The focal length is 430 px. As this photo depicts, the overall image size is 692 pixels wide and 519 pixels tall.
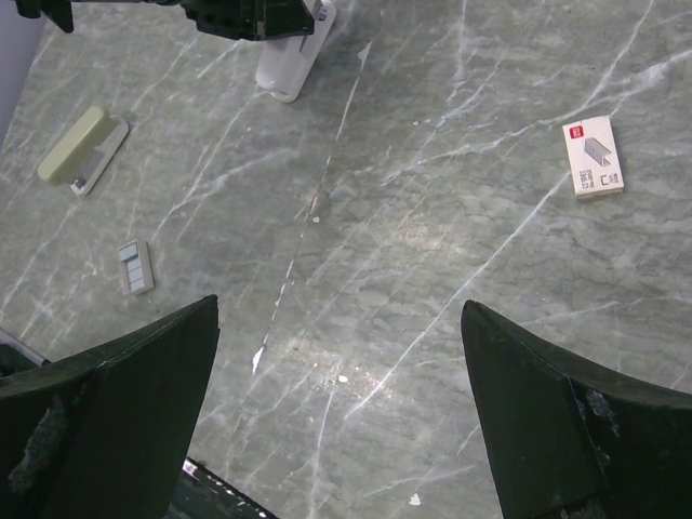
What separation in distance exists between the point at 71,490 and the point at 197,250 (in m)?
0.381

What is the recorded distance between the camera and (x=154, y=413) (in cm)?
10.2

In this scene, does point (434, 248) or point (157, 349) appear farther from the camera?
point (434, 248)

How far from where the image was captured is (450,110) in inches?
14.08

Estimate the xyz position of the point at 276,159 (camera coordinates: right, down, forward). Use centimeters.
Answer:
(-7.6, -9.5, 41.5)

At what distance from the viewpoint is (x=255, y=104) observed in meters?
0.434

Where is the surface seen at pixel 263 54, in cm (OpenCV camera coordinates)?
(-8.2, -18.3, 38.3)

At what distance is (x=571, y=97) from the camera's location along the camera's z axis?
0.324 metres

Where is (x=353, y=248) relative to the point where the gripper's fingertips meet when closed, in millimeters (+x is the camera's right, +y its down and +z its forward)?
(4, -26, 223)

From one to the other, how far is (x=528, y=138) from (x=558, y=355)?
279 millimetres

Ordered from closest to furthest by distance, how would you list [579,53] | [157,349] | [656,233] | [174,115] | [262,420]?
[157,349] → [656,233] → [579,53] → [262,420] → [174,115]

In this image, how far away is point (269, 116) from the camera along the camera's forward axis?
42.5cm

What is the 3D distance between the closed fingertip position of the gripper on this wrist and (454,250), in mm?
211

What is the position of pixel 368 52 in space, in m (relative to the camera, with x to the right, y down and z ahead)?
(0.013, -0.190, 0.394)

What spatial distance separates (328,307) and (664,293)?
25.0 centimetres

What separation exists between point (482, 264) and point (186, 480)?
0.339 m

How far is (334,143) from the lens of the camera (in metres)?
0.394

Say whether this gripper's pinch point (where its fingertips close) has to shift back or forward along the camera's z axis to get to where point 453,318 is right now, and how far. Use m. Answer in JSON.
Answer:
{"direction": "forward", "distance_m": 0.184}

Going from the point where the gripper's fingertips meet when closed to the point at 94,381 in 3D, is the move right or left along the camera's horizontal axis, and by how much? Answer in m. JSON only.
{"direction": "left", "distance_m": 0.044}

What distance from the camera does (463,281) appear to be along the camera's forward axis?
33.4 centimetres

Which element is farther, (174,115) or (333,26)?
(174,115)

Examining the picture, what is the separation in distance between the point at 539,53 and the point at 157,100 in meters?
0.405

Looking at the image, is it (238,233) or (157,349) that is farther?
(238,233)

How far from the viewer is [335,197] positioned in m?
0.386

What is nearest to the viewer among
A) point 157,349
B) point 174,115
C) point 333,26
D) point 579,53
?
point 157,349

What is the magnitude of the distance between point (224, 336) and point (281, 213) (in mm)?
131

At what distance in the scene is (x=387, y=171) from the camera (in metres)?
0.371
